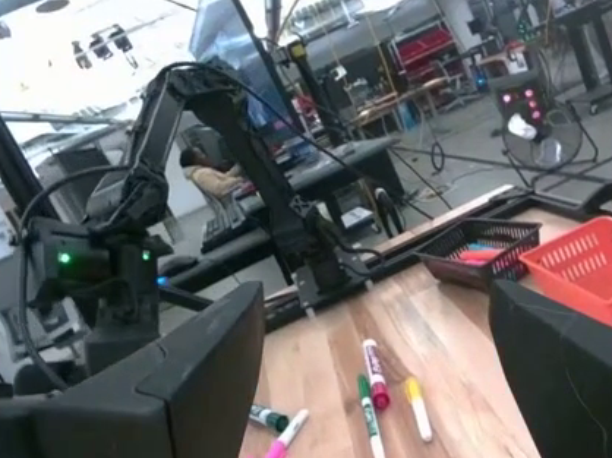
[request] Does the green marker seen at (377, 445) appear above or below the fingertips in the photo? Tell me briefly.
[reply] The green marker seen at (377, 445) appears below the fingertips in the photo.
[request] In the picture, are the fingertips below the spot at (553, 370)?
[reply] no
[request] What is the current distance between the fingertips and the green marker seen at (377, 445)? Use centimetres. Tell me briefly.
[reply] roughly 37.1 cm
